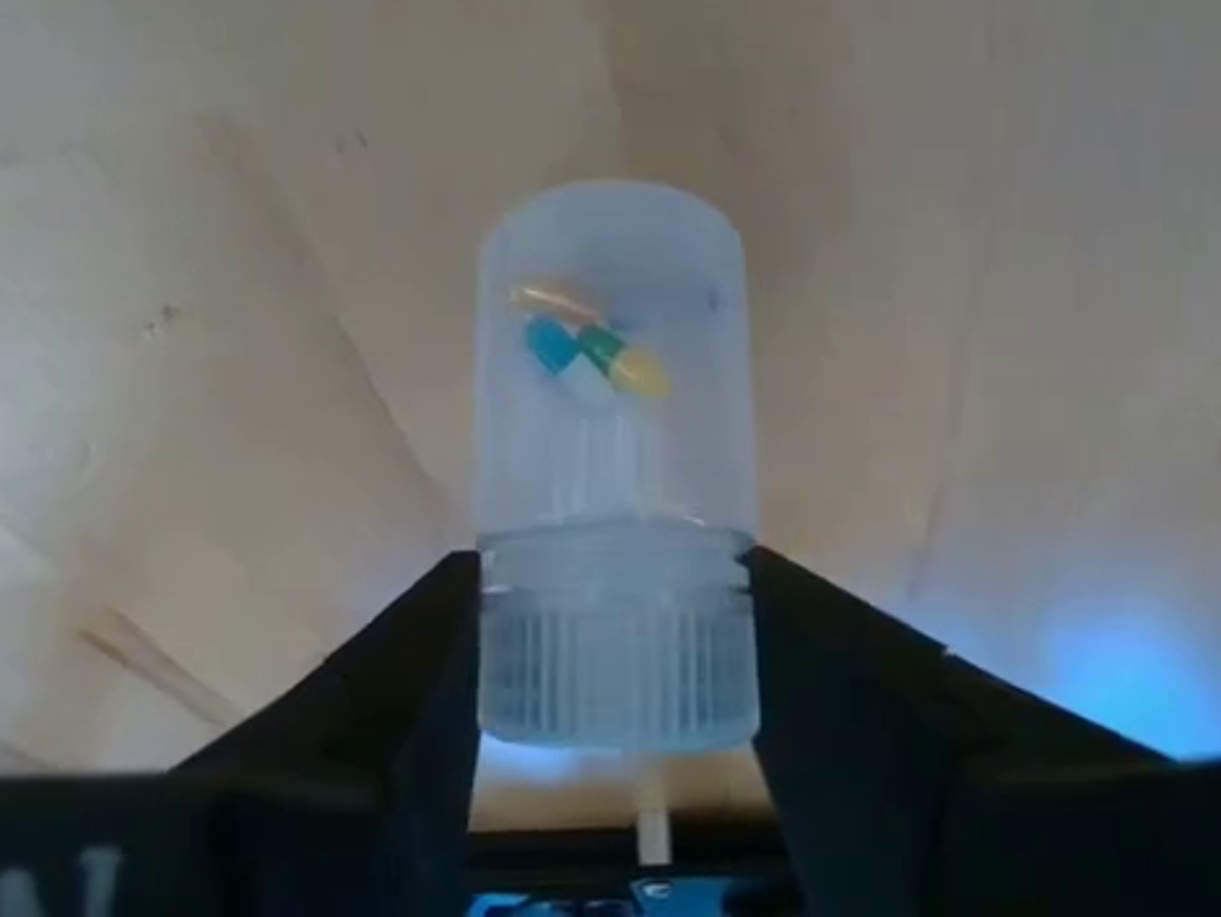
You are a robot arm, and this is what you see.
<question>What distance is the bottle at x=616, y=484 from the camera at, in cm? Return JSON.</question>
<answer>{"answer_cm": 9.5}</answer>
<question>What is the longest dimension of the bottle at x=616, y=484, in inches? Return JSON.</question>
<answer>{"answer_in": 2.7}</answer>
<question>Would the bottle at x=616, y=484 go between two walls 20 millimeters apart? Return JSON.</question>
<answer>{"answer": false}</answer>
